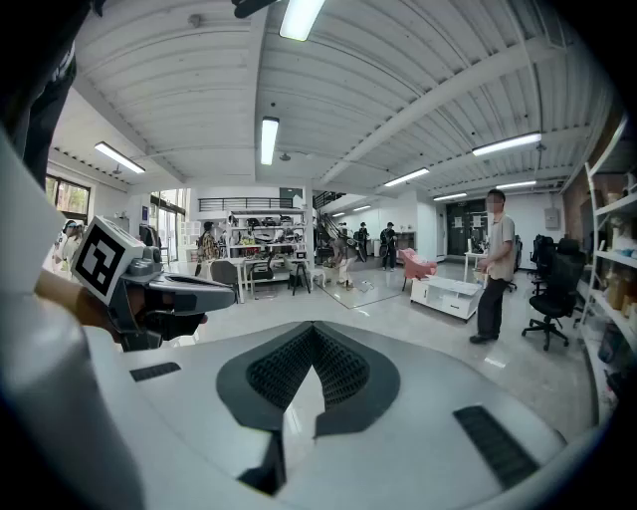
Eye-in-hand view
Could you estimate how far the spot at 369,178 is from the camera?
around 4.19 m

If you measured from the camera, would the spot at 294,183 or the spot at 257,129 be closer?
the spot at 257,129

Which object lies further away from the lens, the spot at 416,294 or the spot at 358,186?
the spot at 358,186

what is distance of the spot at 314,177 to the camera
around 4.21 m

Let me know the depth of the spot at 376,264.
around 5.55 m

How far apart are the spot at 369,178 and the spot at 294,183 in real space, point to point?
around 2.28 m

